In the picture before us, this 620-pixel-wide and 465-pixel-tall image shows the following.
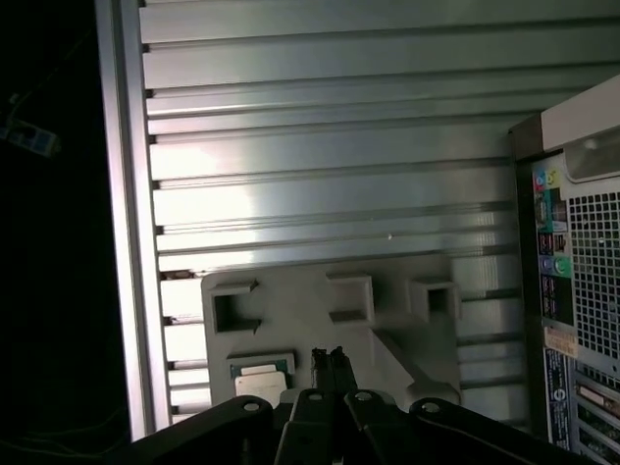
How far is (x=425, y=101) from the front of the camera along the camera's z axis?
0.344 m

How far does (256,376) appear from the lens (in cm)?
31.8

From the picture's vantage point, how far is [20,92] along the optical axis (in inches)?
45.15

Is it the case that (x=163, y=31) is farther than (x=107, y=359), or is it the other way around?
(x=107, y=359)

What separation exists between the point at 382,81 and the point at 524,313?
23.5 cm

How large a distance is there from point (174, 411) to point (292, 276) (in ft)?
0.529

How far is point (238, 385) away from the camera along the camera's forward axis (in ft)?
1.042

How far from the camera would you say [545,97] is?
0.347 m

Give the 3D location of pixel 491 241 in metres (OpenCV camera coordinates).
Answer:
(0.162, 0.008, 0.346)

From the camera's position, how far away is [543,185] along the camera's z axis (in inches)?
12.44

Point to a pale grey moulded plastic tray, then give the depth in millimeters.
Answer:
[291, 294], 335 millimeters

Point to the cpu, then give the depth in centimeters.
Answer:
(262, 378), 31.8 centimeters

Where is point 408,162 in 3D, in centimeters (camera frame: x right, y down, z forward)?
(8.7, -6.2, 34.3)

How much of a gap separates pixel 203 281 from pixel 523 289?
0.899 ft

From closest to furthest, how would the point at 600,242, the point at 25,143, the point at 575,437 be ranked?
1. the point at 600,242
2. the point at 575,437
3. the point at 25,143

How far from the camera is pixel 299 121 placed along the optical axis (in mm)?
341

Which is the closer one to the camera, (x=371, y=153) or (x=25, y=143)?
(x=371, y=153)

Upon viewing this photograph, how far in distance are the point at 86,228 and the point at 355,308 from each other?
1.086 metres

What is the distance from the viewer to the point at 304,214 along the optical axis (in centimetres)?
34.1
